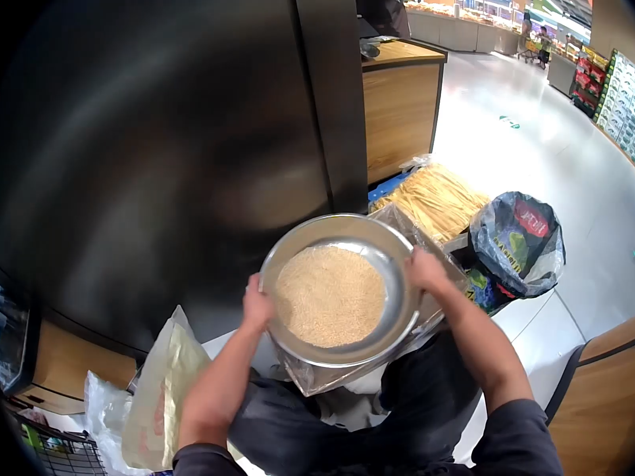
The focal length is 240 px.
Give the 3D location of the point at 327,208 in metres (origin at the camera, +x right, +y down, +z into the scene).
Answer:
(0.027, -0.076, 0.633)

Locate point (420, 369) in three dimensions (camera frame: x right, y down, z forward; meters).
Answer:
(0.204, 0.266, 0.403)

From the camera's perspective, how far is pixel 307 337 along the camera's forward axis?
546 millimetres

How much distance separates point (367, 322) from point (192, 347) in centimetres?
41.0

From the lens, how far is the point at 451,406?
12.40 inches

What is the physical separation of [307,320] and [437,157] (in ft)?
3.290

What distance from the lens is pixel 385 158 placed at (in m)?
1.048

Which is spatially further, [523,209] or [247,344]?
[523,209]

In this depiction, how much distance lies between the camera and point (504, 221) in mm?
523

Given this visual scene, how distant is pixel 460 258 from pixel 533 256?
235 mm

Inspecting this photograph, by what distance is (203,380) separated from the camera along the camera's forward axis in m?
0.301

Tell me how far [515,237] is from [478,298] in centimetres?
21.7

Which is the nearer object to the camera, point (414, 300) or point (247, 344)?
point (247, 344)

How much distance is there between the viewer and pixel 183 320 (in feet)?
1.445

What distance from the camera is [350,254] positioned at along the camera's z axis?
65.0 centimetres

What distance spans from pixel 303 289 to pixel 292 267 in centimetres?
6.6

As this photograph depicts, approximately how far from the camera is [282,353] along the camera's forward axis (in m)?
0.546

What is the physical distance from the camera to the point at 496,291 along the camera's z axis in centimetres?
44.5

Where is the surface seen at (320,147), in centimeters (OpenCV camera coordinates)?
(0.6, -19.0, 48.7)

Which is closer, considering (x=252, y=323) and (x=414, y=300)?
(x=252, y=323)

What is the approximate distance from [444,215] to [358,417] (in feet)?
2.744
